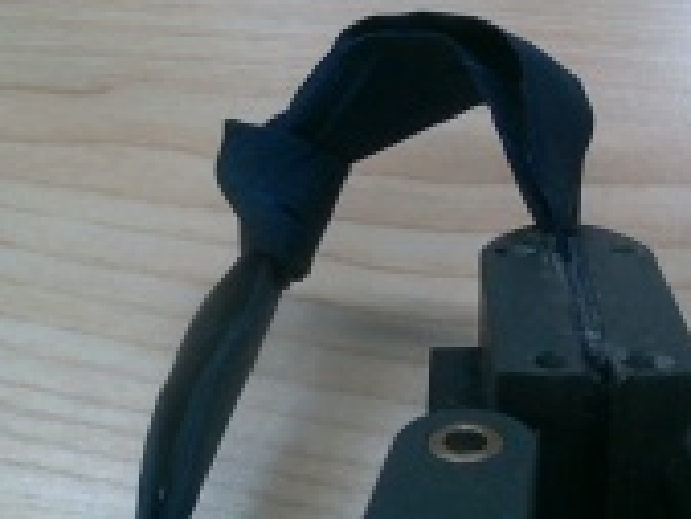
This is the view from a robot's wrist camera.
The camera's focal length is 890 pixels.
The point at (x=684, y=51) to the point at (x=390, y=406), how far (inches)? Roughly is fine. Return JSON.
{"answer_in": 4}

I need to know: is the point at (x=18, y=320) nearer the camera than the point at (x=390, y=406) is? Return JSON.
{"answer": false}

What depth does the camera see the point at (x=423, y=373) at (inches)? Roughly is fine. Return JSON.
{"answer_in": 5}

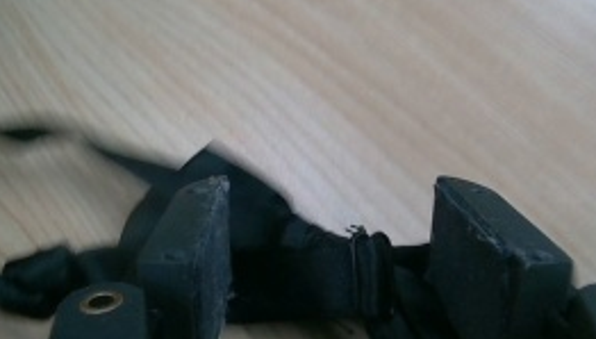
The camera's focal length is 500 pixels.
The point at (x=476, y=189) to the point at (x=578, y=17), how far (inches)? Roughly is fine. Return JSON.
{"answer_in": 5}

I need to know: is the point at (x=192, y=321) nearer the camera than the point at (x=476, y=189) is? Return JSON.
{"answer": true}

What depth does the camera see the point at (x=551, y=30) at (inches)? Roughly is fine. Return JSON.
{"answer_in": 7}

